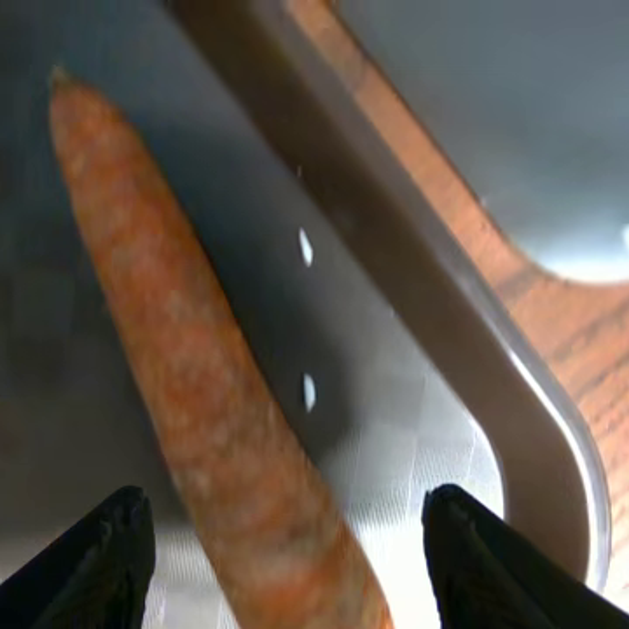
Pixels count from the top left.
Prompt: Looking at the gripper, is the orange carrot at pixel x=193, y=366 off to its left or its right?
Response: Left.

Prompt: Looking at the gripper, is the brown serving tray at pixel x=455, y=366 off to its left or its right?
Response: Right.

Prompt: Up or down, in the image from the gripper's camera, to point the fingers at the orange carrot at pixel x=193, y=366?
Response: Up.

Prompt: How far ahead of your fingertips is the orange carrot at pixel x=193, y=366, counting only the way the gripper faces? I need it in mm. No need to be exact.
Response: Approximately 12 mm.

